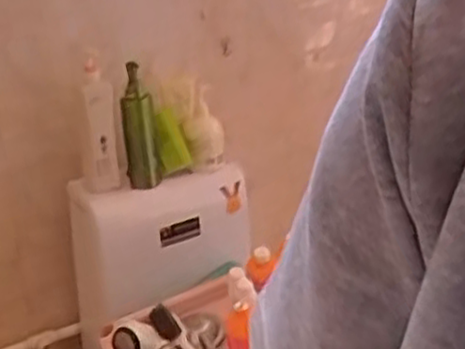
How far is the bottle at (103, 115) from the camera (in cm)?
138.8
